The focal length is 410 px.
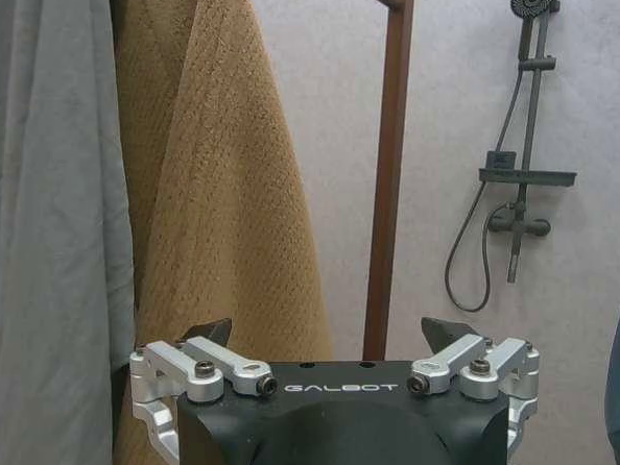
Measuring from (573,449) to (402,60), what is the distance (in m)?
1.416

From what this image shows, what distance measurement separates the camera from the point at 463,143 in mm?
1462

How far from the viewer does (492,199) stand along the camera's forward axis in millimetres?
1429

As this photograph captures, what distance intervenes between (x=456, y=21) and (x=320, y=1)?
550 millimetres

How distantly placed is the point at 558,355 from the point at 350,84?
123.2cm

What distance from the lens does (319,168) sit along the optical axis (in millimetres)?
1705

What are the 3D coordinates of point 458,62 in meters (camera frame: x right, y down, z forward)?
(0.526, -0.604, 1.449)

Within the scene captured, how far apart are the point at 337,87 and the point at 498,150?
660mm

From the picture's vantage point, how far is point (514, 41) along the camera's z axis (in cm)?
137.1

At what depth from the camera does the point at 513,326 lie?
56.61 inches

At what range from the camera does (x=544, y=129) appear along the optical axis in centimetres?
135.4

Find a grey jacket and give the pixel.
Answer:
(44, 227)

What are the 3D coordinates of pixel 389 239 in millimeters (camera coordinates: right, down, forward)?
(160, 14, 829)

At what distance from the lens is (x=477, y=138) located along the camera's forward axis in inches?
56.72

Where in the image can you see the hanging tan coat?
(227, 175)

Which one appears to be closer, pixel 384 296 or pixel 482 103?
pixel 384 296

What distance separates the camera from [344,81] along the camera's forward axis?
1632 mm

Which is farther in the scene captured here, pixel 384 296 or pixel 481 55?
pixel 481 55
